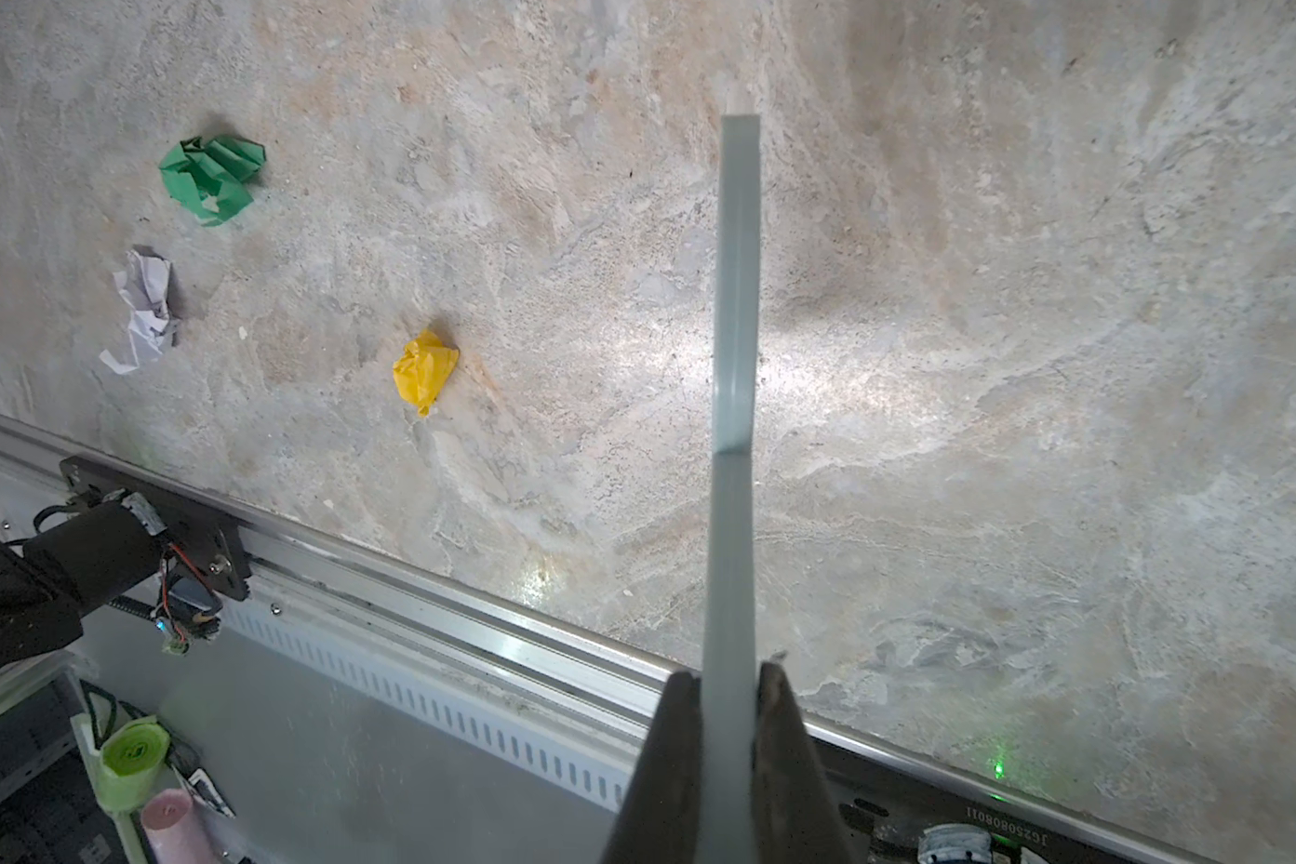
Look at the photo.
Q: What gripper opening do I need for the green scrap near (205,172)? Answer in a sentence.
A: The physical width of the green scrap near (205,172) comes out to 0.043m.
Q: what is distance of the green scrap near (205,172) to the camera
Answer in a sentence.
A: The green scrap near (205,172) appears at a camera distance of 0.310m.
